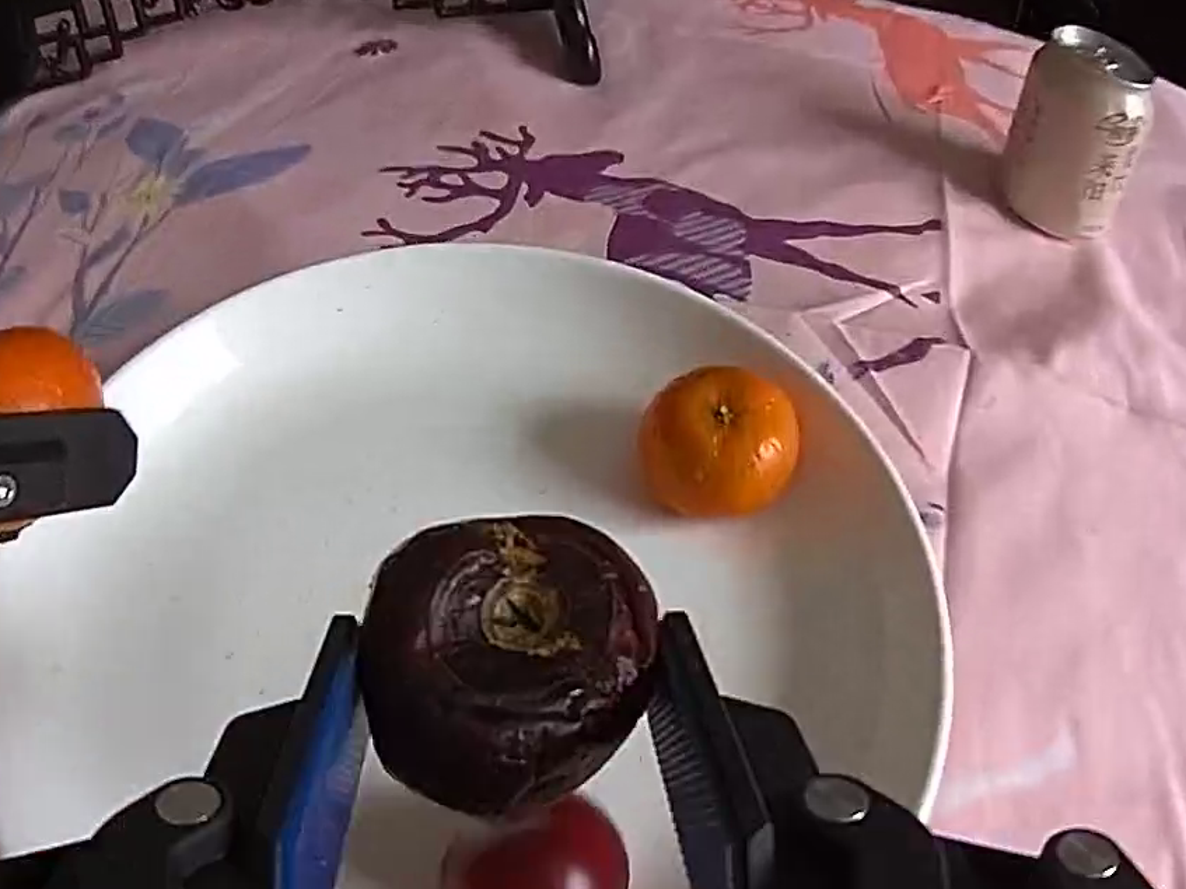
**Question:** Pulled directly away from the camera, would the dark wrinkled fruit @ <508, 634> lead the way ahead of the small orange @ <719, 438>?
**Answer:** no

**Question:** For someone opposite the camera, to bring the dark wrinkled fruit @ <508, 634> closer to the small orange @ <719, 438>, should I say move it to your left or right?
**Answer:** left

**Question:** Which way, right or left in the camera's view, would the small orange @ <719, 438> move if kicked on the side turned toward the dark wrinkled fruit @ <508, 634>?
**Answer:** right

